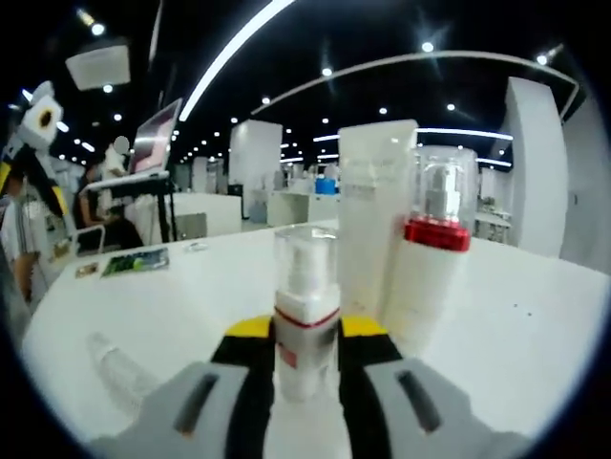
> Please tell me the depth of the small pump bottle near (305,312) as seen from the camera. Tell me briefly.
It's roughly 9.1 centimeters from the lens.
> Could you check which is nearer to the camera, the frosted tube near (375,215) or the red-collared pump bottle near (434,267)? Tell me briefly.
The red-collared pump bottle.
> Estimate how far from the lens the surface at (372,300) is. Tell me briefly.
Its depth is about 11.6 centimeters.
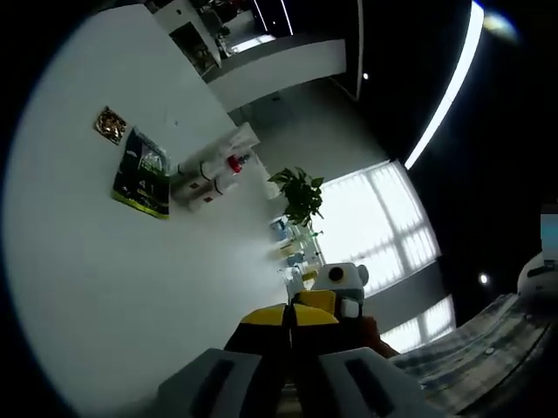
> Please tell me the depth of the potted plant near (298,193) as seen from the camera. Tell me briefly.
It's roughly 109.6 centimeters from the lens.
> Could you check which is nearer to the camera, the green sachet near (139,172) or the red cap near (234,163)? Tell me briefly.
The green sachet.
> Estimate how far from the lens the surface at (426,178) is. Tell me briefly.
Its depth is about 220.1 centimeters.
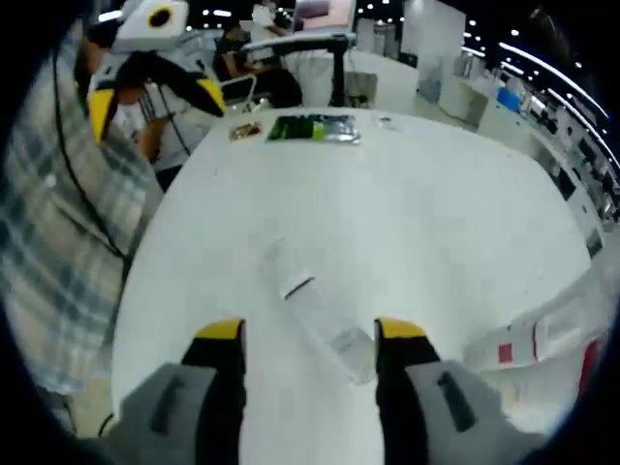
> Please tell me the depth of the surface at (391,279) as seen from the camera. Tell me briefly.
It's roughly 16.4 centimeters from the lens.
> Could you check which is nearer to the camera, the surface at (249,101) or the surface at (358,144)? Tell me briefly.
The surface at (358,144).
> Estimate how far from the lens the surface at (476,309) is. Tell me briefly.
Its depth is about 13.8 centimeters.
